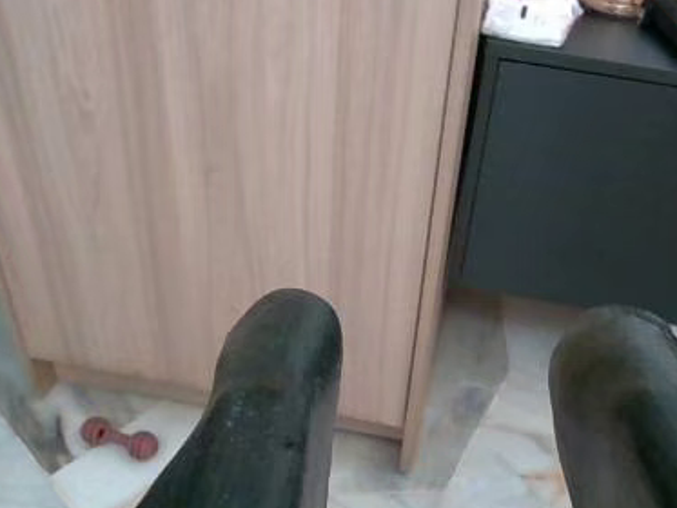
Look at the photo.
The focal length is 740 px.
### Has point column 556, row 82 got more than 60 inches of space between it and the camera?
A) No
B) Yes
A) No

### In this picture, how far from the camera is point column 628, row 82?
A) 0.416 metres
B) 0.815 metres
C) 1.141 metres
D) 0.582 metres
B) 0.815 metres

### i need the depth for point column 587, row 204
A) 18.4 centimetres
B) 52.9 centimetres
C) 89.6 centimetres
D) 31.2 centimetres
C) 89.6 centimetres

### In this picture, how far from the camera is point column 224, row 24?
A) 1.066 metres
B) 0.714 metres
B) 0.714 metres

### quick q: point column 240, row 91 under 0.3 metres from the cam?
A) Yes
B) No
B) No

